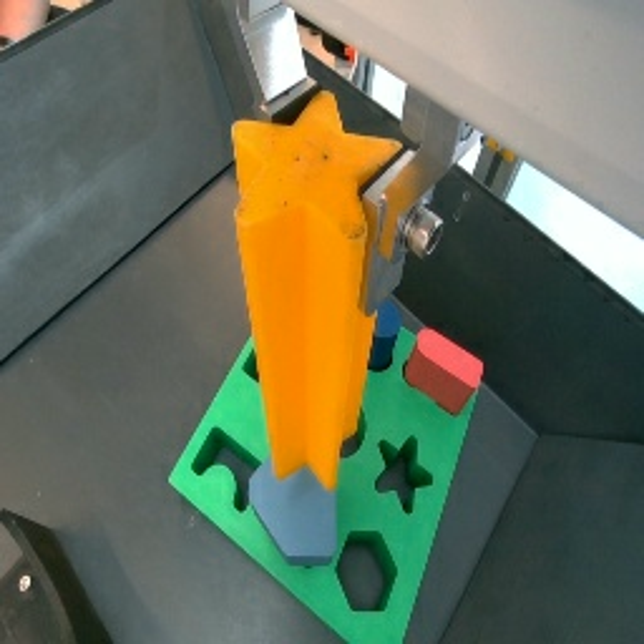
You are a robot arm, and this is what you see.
Work out how far the surface at (358, 544) is from the camera's viewpoint.
385 millimetres
Say the depth of the surface at (51, 499).
401 millimetres
Does the surface at (408, 582) or the surface at (527, 486) sit farther from the camera?
the surface at (527, 486)
What depth does the camera see the surface at (99, 23) at?
491 millimetres
From this vantage point, how far off is the surface at (449, 532)?
400 millimetres
What's the z-distance of the surface at (184, 444) from the camera?
427 millimetres
